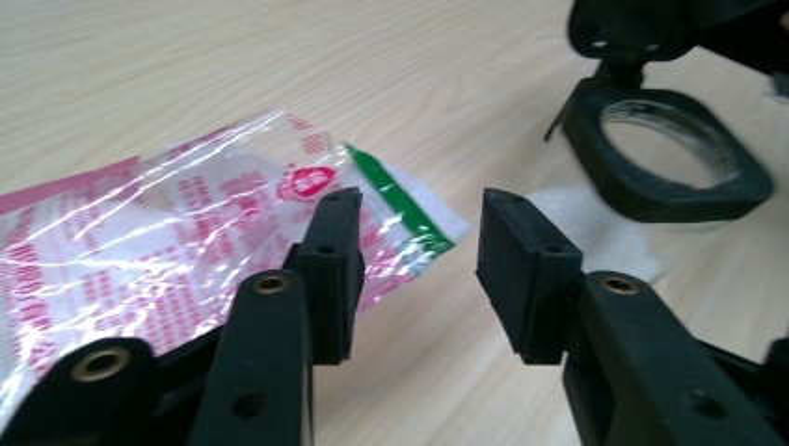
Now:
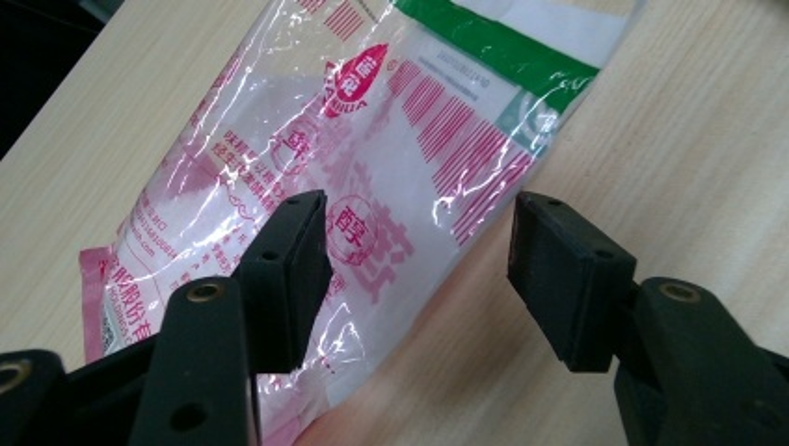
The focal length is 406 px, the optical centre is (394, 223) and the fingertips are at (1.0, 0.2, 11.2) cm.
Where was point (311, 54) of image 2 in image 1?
[282, 151]
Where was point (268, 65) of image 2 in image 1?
[250, 145]
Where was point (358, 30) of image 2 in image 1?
[319, 152]
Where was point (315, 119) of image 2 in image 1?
[270, 196]
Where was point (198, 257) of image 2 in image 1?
[121, 261]
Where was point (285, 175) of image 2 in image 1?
[230, 225]
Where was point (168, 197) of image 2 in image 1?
[113, 202]
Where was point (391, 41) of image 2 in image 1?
[338, 170]
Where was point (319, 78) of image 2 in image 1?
[280, 169]
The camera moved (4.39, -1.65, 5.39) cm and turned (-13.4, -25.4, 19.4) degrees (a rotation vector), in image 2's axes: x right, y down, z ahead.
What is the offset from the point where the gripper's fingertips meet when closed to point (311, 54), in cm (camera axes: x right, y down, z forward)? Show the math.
Match in image 1: (282, 151)
Lens distortion: small
Without the rotation = (282, 151) rotated by (13.4, 25.4, -19.4) degrees = (427, 65)
Disparity in x = 427 - 311 = 116 px
Pixels from centre = 427 - 394 = 33 px
Depth = (focal length · move right - pixels from centre · move ahead) / disparity = (406 · 4.39 - 33 · 5.39) / 116 = (1782.34 - 177.87) / 116 = 1604.47 / 116 = 13.8 cm
Right of the camera = (x - centre x) · depth / focal length = (311 - 394) · 13.8 / 406 = -2.8 cm
Down from the camera = (y - centre y) · depth / focal length = (54 - 223) · 13.8 / 406 = -5.7 cm
From the fingertips = (right, down, depth) - fingertips = (-2.8, -5.7, 13.8) - (1.0, 0.2, 11.2) = (-3.8, -5.9, 2.6) cm
Between the fingers? no
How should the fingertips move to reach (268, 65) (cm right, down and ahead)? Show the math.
Match in image 1: (250, 145)
Lens distortion: small
Without the rotation = (250, 145) rotated by (13.4, 25.4, -19.4) degrees = (397, 73)
Disparity in x = 397 - 268 = 129 px
Pixels from centre = 397 - 394 = 3 px
Depth = (focal length · move right - pixels from centre · move ahead) / disparity = (406 · 4.39 - 3 · 5.39) / 129 = (1782.34 - 16.17) / 129 = 1766.17 / 129 = 13.7 cm
Right of the camera = (x - centre x) · depth / focal length = (268 - 394) · 13.7 / 406 = -4.3 cm
Down from the camera = (y - centre y) · depth / focal length = (65 - 223) · 13.7 / 406 = -5.3 cm
From the fingertips = (right, down, depth) - fingertips = (-4.3, -5.3, 13.7) - (1.0, 0.2, 11.2) = (-5.3, -5.5, 2.5) cm
Between the fingers? no
